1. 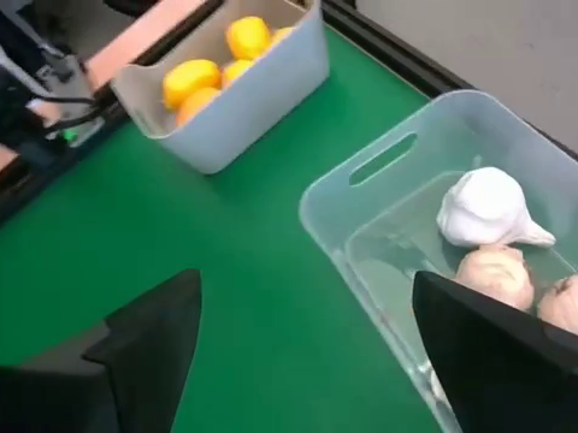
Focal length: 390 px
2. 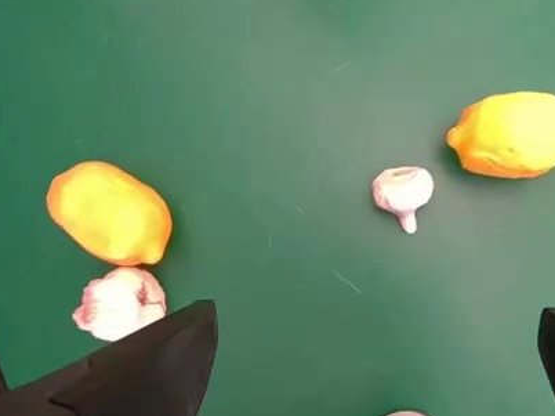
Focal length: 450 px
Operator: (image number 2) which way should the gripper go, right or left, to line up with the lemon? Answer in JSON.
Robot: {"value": "right"}
